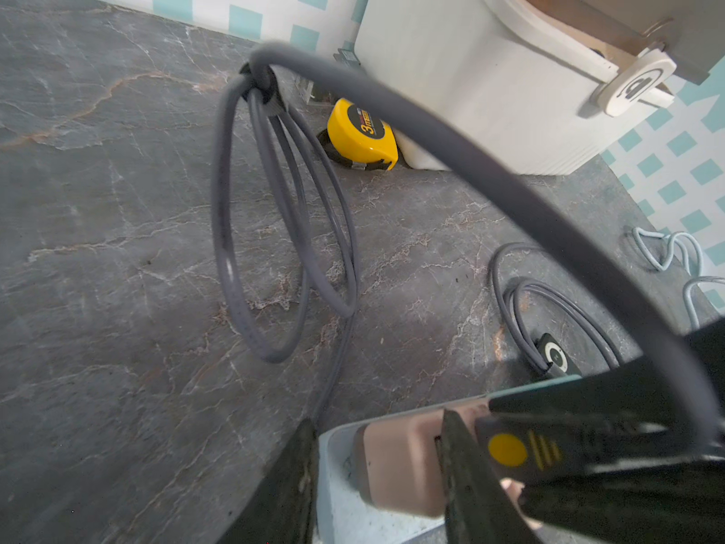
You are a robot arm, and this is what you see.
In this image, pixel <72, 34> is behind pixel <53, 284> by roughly 59 millimeters.
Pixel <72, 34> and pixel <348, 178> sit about 193 millimeters from each other.
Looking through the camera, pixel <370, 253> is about 220 millimeters away.
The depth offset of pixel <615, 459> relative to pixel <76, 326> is -72 millimeters.
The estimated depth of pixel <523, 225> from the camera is 45 millimeters.
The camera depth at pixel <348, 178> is 244 millimeters.
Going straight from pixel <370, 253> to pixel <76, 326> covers 157 millimeters.
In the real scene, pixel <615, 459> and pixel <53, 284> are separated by 205 millimeters, point to point.
